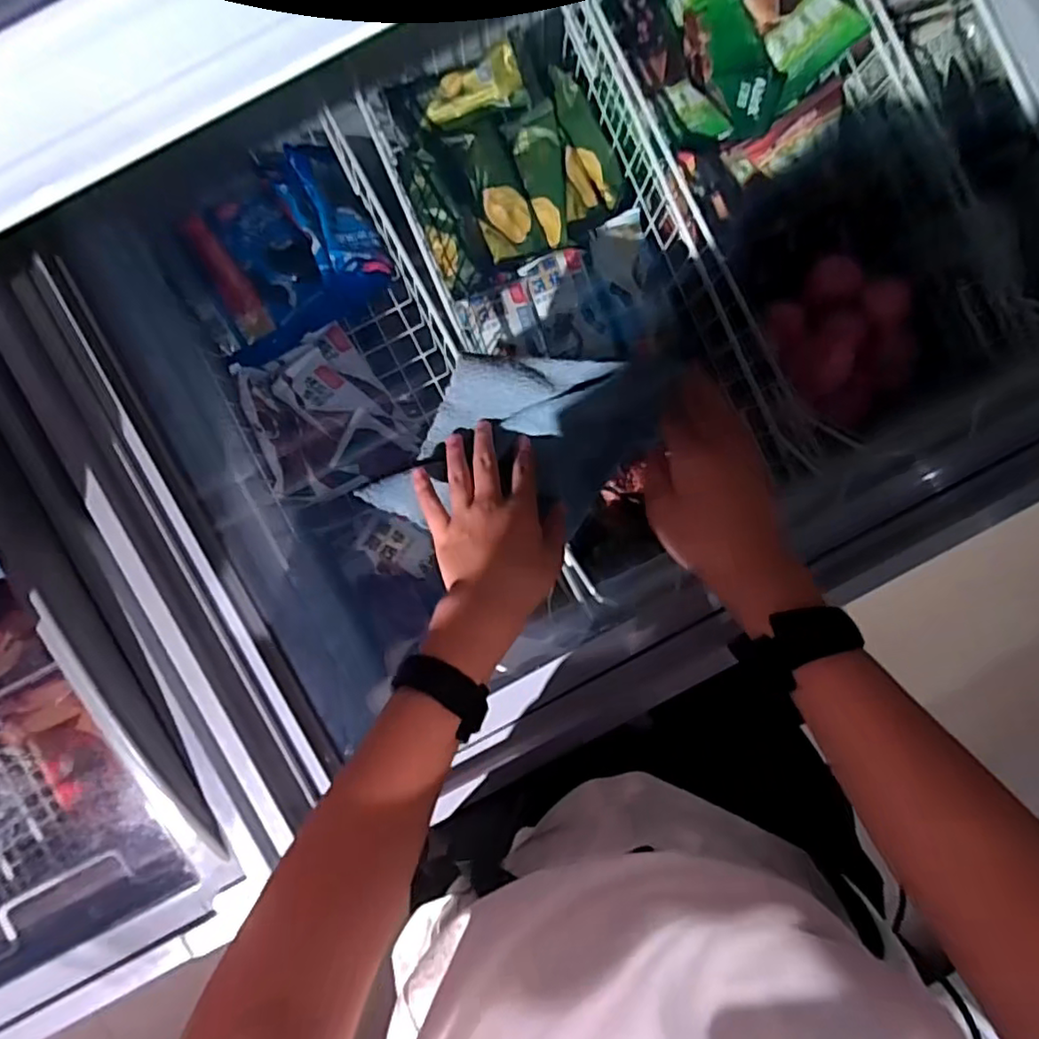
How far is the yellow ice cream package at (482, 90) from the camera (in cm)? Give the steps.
Opposite edges: (424, 111), (523, 81)
Physical size ≈ 12.0 cm
Size in pixels = √((523 - 424)² + (111 - 81)²) = 103 px
Focal length ≈ 630 px
Depth = focal length × physical size / size in pixels = 630 × 12.0 / 103 = 73.4 cm
